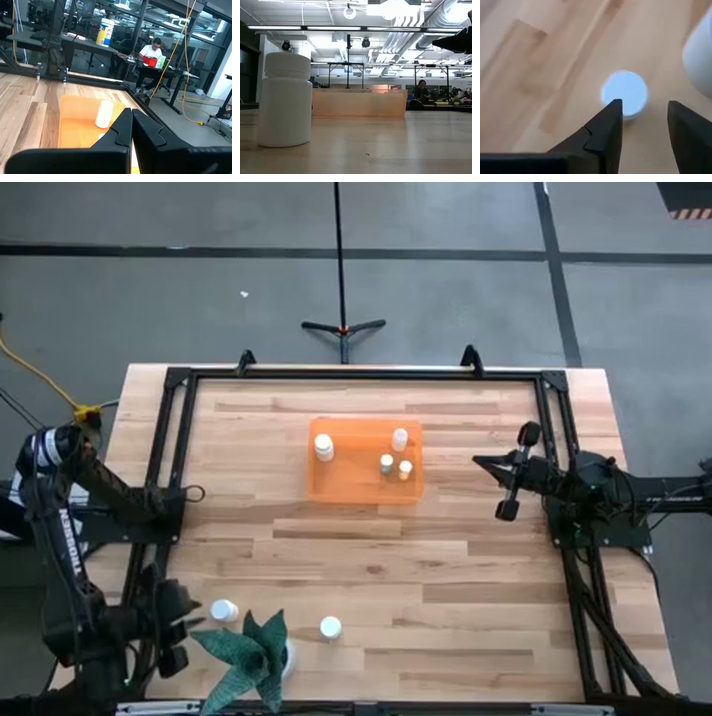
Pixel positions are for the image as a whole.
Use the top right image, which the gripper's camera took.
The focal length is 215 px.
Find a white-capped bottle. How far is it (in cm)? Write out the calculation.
Location: (624, 93)
Opposite edges: (606, 80), (644, 106)
Size in the image = sqrt((644 - 606)^2 + (106 - 80)^2) = 46 px
Physical size: about 3.7 cm
Distance from the camera = focal length * physical size / size in the image = 215 * 3.7 / 46 = 17.3 cm
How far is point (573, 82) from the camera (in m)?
0.240
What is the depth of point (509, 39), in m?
0.247
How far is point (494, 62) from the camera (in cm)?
23.9
